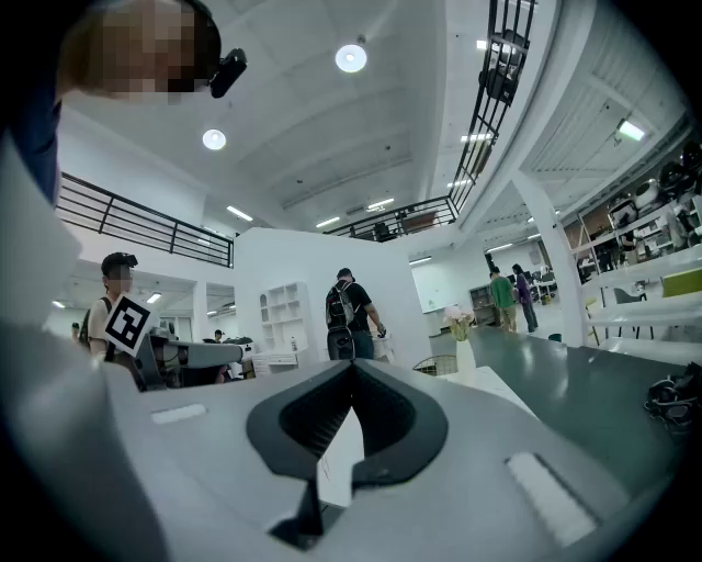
Need depth of point (297, 265) from the camera. Report lengths in feet. A rough figure will do. Tell me briefly. Somewhere near 10ft.
How far into the scene is point (369, 189), counting from the camera (feet)? A rough figure will do. Tell me briefly. 21ft from the camera.
For this image, is point (430, 299) less than 6.7ft away from the camera? no
Check if point (431, 330) is closer to camera than point (249, 356). no
